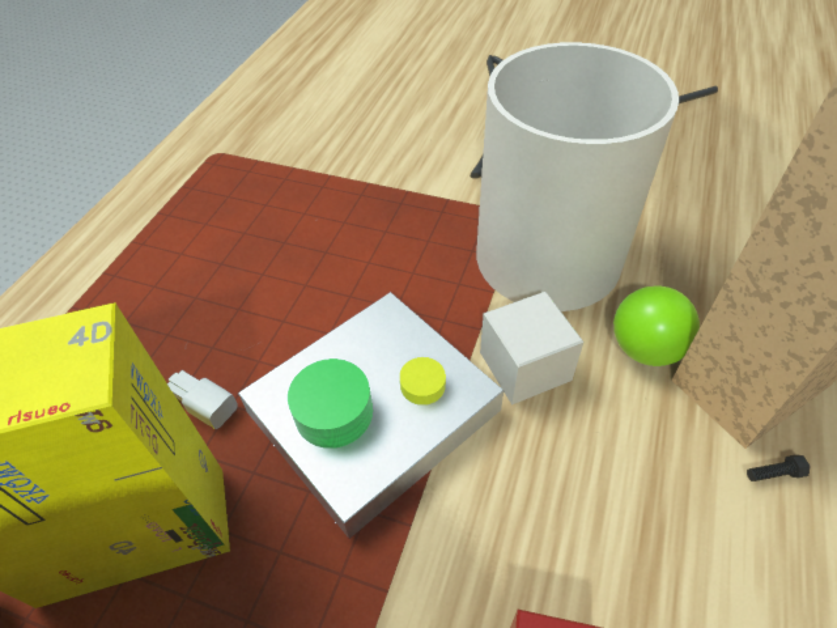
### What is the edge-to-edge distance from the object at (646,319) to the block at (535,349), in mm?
approx. 26 millimeters

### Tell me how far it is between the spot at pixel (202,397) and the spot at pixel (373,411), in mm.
approx. 86 millimeters

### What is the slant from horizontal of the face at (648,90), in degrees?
approx. 90 deg

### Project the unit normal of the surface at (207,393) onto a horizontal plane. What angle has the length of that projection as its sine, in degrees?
approx. 1 deg

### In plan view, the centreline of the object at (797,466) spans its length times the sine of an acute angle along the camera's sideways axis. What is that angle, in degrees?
approx. 81 deg

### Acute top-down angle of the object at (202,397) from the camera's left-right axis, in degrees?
approx. 32 deg

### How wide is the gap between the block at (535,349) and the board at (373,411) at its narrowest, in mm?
approx. 6 millimeters

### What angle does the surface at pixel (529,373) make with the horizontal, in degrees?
approx. 90 deg

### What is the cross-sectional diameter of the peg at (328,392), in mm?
approx. 37 millimeters

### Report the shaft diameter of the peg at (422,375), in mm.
approx. 22 millimeters

